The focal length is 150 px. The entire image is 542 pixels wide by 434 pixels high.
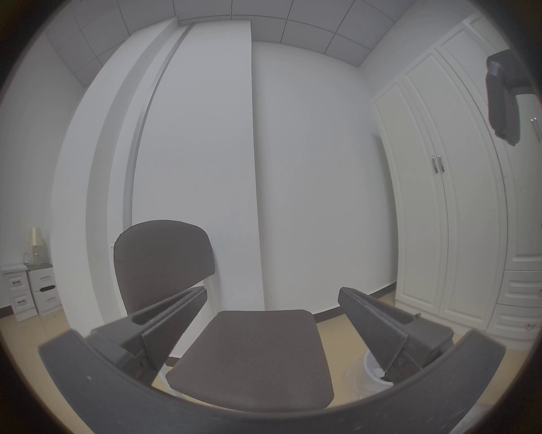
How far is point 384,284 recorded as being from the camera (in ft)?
3.563

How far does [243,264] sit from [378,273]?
47.88 inches

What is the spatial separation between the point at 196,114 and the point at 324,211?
97.2 cm

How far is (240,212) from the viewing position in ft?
1.992

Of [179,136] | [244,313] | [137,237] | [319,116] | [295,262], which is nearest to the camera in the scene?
[137,237]

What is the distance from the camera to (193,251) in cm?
42.9

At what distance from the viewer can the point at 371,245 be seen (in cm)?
106.6

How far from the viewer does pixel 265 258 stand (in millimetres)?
901

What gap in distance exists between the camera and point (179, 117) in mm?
569

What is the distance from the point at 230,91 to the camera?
620 millimetres

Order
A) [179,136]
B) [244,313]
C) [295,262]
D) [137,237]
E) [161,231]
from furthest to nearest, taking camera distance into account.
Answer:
[295,262] → [179,136] → [244,313] → [161,231] → [137,237]

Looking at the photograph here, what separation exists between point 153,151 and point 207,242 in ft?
1.688

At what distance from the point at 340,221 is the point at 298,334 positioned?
845 millimetres

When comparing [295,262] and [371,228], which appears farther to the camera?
[371,228]

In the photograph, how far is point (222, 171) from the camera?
1.969 feet

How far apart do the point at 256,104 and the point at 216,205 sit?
2.937 feet

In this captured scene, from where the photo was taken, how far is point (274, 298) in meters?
0.897

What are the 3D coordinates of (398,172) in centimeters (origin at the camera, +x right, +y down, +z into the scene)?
(94.7, -33.8, 84.0)

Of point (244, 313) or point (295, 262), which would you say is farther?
point (295, 262)

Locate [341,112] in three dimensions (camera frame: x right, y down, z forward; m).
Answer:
(0.663, -0.984, 1.092)

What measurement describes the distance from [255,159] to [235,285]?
750 mm

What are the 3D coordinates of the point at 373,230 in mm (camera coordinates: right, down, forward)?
(873, 109, 1078)

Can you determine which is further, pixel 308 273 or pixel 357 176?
pixel 357 176
